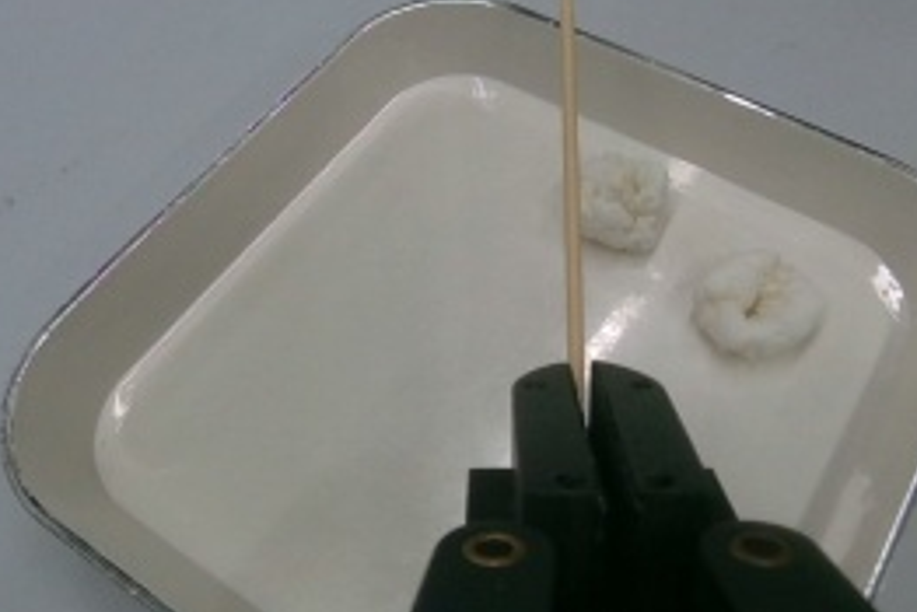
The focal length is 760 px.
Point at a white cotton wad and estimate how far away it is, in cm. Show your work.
Location: (761, 306)
Edge pixels: (714, 268), (794, 347)
Size in the image = sqrt((794 - 714)^2 + (347 - 268)^2) = 112 px
Physical size: about 2.2 cm
Depth = focal length * physical size / size in the image = 760 * 2.2 / 112 = 14.9 cm
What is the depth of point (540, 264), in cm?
16.9
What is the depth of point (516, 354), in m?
0.159
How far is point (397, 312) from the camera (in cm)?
16.4
